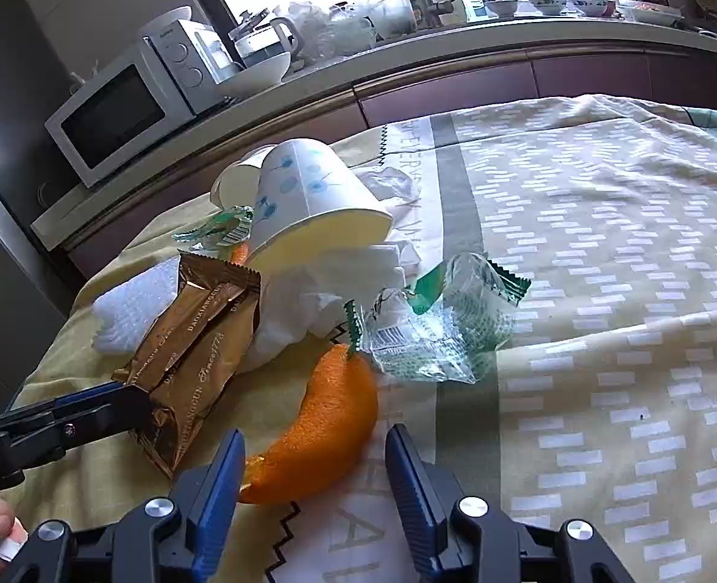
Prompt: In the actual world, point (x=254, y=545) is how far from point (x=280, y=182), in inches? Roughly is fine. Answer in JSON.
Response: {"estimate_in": 7}

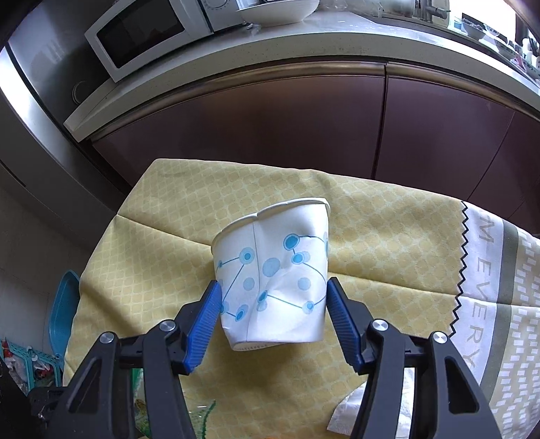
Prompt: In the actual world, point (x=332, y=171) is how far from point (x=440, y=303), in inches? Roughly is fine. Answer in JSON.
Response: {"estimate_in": 16}

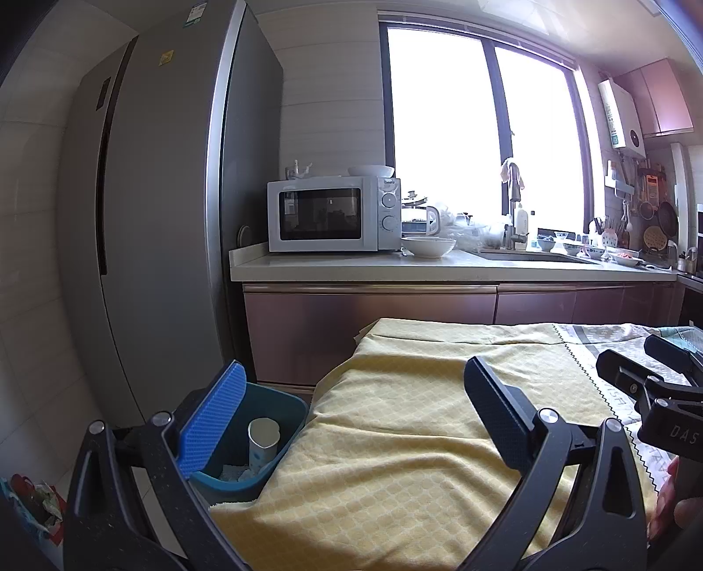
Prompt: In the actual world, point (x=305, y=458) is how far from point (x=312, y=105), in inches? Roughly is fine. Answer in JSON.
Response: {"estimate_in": 54}

